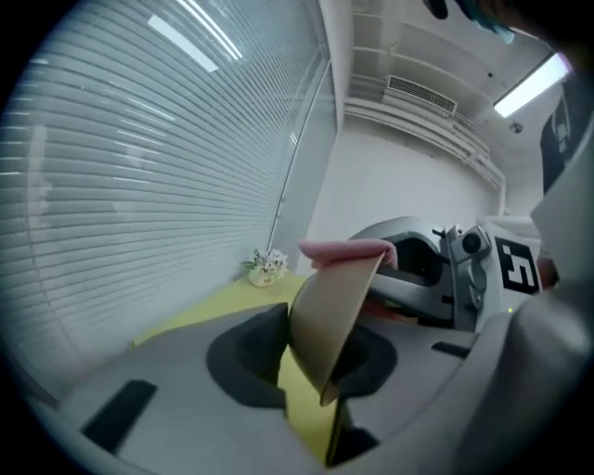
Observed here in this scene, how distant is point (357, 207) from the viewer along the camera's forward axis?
1.74 m

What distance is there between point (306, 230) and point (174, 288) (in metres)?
1.56

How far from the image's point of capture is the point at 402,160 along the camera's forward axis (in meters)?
1.58

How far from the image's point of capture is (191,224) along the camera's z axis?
354mm

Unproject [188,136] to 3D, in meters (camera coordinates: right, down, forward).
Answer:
(-0.262, -0.241, 0.244)

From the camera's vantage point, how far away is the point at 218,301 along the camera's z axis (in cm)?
46.3

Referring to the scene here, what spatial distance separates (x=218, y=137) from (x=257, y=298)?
23.54 inches

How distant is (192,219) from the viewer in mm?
351

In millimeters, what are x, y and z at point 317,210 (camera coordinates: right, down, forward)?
(270, -351, 1830)

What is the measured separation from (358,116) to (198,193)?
7.064 feet

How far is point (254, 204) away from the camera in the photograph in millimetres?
618

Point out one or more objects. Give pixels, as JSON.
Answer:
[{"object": "tan bowl", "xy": [329, 315]}]

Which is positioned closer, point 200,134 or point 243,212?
point 200,134

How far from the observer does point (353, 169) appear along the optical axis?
171.3 cm

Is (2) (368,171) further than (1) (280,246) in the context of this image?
Yes

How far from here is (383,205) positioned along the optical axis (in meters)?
1.67

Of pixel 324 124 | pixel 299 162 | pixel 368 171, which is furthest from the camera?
pixel 368 171

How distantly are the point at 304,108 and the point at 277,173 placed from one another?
0.47m
